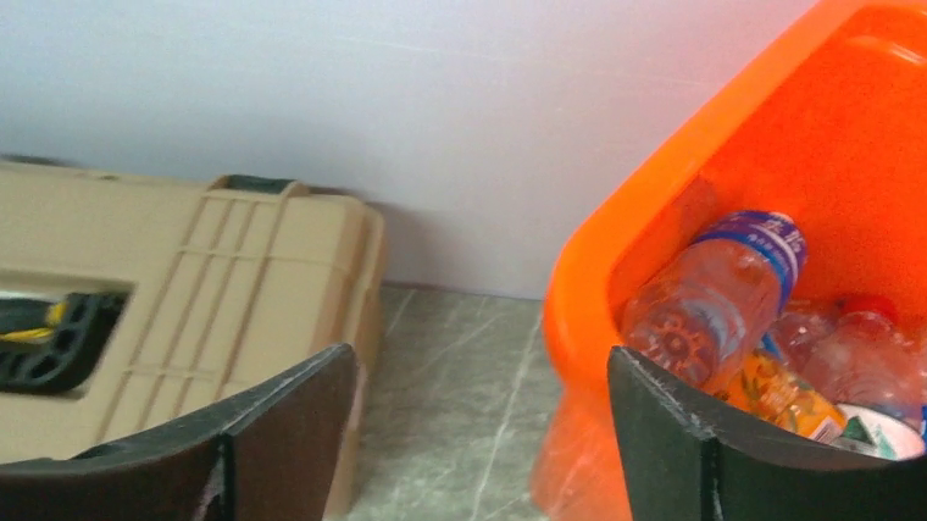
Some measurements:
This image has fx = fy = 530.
The bottle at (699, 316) is the destination. Which way should the red cap at (875, 304) be pushed: left or right?
left
Assess: does a 30 centimeters forward motion of the gripper leave the fingertips short of the red cap at (875, 304)? Return a boolean.
false
